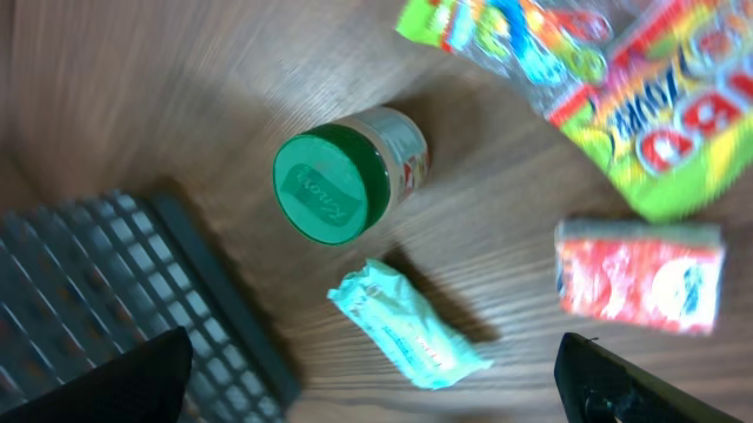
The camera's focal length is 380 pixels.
Which way, right or left, should you tell someone standing behind the camera and facing the same way to turn so the candy bag near (612,106) is straight ahead? Answer: right
Suppose the lens faces north horizontally: is the candy bag near (612,106) more to the east or west of the image centre? Answer: east
